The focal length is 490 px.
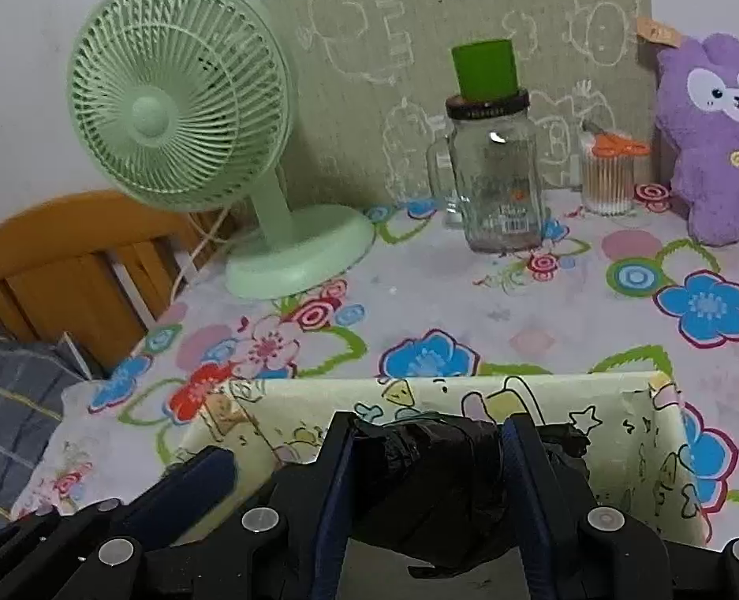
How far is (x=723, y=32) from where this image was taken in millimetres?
351

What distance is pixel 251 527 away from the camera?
2.97 inches

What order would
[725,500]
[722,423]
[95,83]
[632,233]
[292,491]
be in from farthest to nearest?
[632,233], [95,83], [722,423], [725,500], [292,491]

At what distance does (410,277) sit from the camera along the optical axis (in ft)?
1.42

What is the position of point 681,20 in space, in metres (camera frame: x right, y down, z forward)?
(0.309, -0.293, 0.363)

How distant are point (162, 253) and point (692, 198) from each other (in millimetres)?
703

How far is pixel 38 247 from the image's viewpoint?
2.546ft

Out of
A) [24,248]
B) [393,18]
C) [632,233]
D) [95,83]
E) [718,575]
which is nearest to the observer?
[718,575]

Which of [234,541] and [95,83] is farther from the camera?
[95,83]

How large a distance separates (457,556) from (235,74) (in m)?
0.34

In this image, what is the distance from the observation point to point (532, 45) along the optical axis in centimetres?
43.4

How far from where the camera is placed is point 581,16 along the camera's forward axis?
1.309 feet

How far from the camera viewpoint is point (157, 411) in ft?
1.23

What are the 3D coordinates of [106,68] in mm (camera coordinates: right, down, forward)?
(-221, -185, 322)

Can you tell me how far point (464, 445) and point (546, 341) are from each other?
0.24m

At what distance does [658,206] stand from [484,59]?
235mm

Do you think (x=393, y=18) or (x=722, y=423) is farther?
(x=393, y=18)

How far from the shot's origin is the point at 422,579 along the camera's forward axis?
20.1 cm

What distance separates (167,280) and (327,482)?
2.336ft

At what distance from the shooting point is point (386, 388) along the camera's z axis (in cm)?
18.8

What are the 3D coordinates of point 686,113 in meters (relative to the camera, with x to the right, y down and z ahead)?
(0.279, -0.172, 0.345)

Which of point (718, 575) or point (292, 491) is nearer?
point (718, 575)

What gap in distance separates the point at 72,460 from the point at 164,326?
0.589 feet
